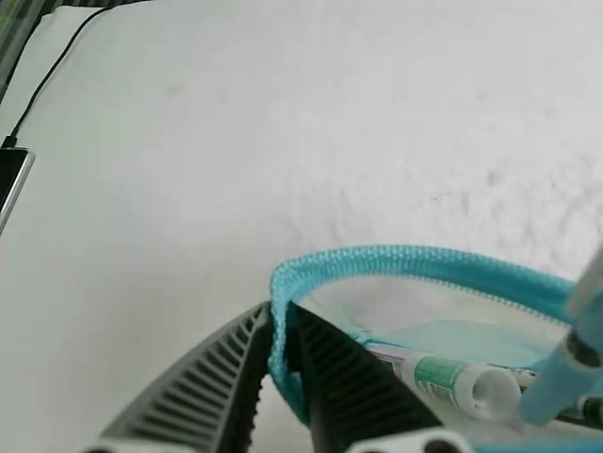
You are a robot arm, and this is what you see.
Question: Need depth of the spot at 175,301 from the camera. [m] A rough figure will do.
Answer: 0.32

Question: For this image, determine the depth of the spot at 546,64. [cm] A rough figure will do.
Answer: 30

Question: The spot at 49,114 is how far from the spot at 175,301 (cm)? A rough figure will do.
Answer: 19

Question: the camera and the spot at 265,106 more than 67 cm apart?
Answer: No

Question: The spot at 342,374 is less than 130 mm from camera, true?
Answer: Yes

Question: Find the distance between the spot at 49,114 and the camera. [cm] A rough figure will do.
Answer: 36

